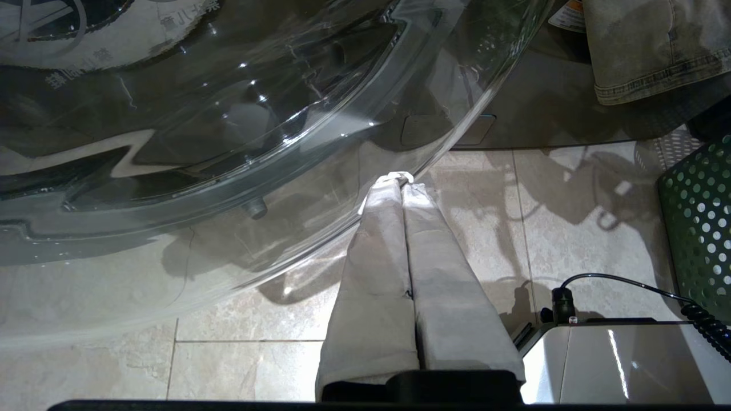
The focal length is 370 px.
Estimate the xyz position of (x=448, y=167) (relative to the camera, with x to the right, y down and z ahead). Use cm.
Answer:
(17.8, -9.0, 79.4)

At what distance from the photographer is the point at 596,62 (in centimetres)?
48.6

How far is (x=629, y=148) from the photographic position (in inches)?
31.80

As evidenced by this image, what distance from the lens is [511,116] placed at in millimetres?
661

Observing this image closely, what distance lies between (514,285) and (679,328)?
287 mm

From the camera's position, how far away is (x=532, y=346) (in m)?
0.444

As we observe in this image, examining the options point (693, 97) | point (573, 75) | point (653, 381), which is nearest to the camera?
point (653, 381)

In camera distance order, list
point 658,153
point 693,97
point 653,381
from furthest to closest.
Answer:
point 658,153 > point 693,97 > point 653,381

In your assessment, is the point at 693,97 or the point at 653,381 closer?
the point at 653,381

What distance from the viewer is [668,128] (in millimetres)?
759

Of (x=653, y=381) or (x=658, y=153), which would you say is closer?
(x=653, y=381)

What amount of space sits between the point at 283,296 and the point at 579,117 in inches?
25.75

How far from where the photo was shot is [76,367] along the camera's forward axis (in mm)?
678

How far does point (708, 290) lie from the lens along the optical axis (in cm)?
62.5

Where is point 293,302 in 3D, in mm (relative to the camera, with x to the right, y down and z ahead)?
(-137, 180, 710)

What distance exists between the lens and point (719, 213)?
612 mm

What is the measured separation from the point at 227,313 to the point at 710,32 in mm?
842

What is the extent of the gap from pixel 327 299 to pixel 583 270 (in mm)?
508

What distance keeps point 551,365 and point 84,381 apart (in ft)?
2.582

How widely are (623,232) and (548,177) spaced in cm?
18.4

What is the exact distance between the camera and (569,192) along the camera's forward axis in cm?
77.4

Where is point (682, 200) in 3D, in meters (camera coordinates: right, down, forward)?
(0.610, -0.018, 0.696)

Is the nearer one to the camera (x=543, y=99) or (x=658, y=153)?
(x=543, y=99)
